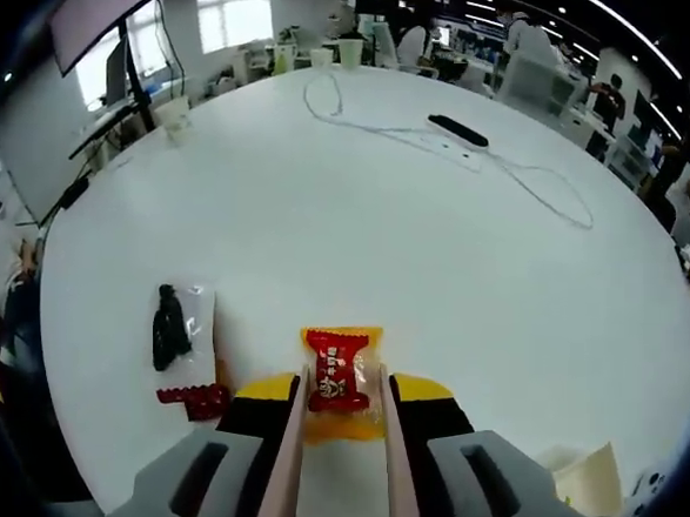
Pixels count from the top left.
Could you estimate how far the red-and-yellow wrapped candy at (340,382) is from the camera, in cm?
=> Looks like 11.9 cm.
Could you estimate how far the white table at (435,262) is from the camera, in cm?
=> Looks like 19.4 cm.
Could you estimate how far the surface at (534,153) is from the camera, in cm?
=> Looks like 35.8 cm.
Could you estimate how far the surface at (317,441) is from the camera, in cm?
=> Looks like 11.5 cm.
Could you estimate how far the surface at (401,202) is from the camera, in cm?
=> Looks like 23.9 cm.
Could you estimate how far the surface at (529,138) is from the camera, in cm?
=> Looks like 41.3 cm.
